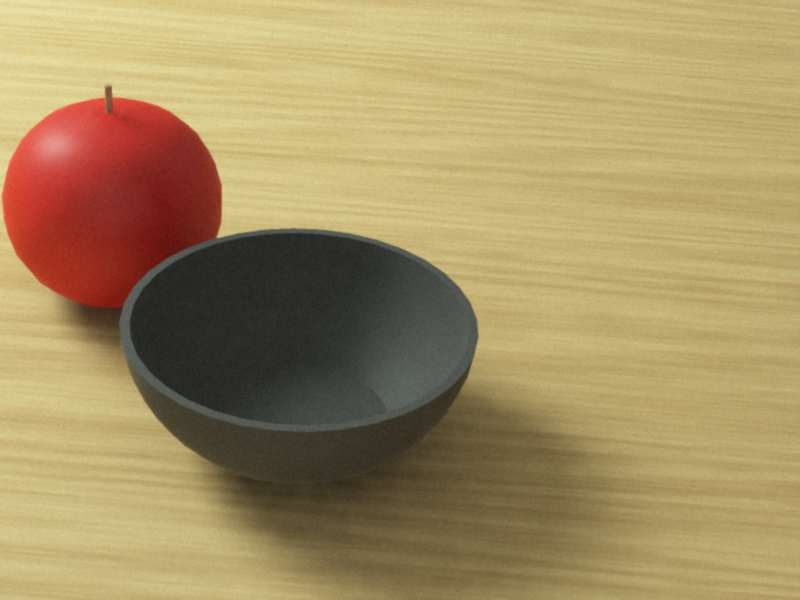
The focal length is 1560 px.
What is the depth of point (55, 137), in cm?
51.7
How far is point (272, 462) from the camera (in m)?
0.442
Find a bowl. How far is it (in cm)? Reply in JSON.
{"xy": [298, 351], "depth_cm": 52.3}
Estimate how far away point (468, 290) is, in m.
0.574
